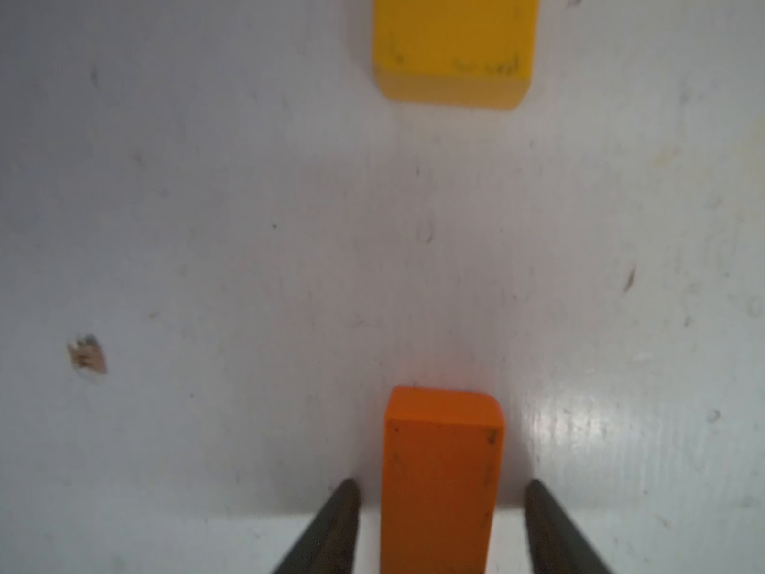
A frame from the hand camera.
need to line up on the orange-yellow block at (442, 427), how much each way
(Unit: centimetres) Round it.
right by 0 centimetres; up by 3 centimetres

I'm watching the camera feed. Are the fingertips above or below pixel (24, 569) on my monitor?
above

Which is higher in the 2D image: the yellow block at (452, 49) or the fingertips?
the yellow block at (452, 49)

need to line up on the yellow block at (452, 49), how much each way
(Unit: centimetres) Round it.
right by 1 centimetre; up by 10 centimetres

